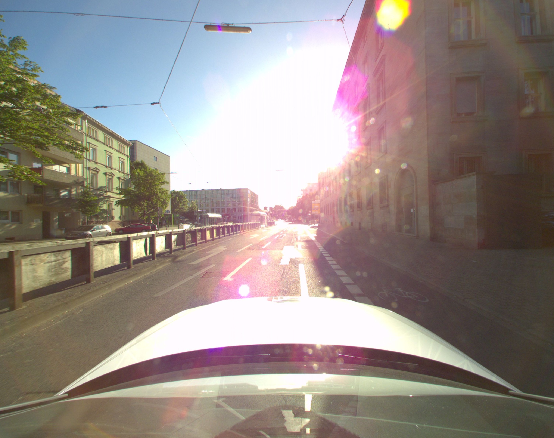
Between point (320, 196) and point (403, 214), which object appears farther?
point (320, 196)

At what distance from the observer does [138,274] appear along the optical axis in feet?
18.9

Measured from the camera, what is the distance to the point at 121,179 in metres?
35.9

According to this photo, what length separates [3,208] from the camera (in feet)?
61.0

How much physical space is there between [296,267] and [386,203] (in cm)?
1269

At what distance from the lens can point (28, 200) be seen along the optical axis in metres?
20.6

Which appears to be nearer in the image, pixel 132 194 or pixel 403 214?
pixel 403 214

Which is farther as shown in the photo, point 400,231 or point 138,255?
point 400,231

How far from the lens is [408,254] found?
834cm

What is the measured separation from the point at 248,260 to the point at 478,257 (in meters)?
8.01

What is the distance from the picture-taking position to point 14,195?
1950cm

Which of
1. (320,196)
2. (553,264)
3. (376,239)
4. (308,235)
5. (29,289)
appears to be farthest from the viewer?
(320,196)

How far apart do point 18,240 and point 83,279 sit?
2484 centimetres

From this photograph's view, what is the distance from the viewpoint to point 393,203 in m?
15.2

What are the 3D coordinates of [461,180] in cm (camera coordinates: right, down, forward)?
(815, -166, 933)

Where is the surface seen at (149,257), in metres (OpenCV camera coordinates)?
(-5.25, 1.57, 8.31)

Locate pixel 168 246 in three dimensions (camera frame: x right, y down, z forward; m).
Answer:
(-4.85, 1.21, 8.92)

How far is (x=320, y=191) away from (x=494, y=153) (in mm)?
50578

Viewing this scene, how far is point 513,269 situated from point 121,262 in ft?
35.4

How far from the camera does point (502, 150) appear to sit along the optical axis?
10823mm

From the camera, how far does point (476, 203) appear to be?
859 centimetres

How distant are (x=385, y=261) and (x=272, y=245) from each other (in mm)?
6708

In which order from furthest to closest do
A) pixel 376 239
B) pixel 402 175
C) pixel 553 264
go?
1. pixel 402 175
2. pixel 376 239
3. pixel 553 264
